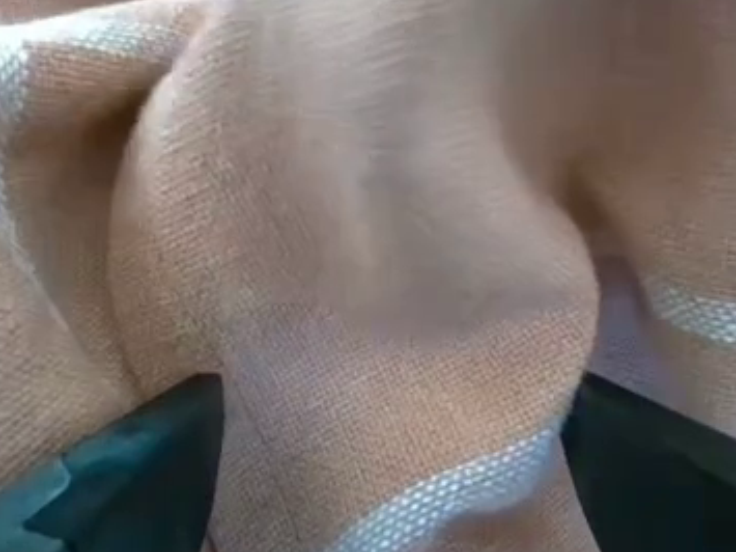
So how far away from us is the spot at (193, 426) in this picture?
0.084 metres
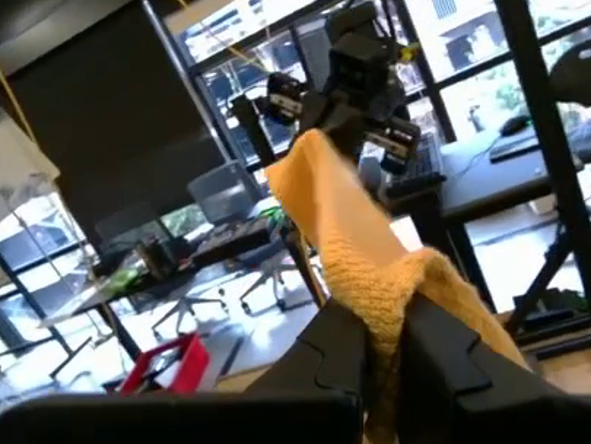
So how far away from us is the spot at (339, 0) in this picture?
2.818 metres
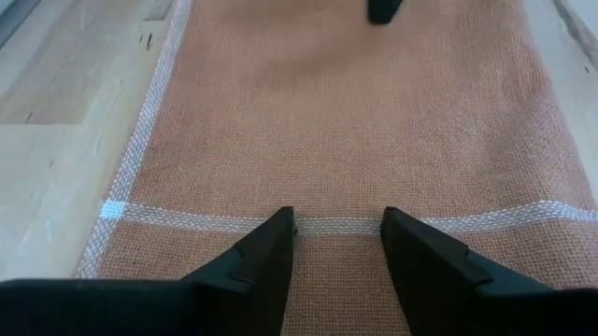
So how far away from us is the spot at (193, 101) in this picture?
0.142 metres
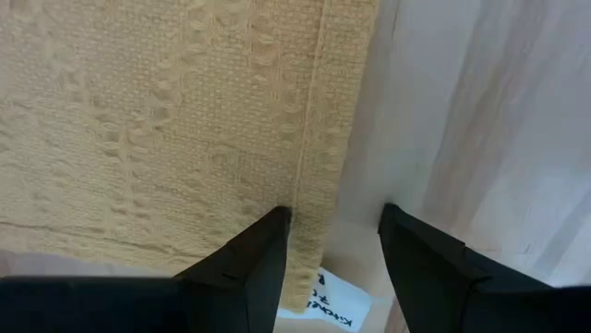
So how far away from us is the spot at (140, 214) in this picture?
0.117 metres
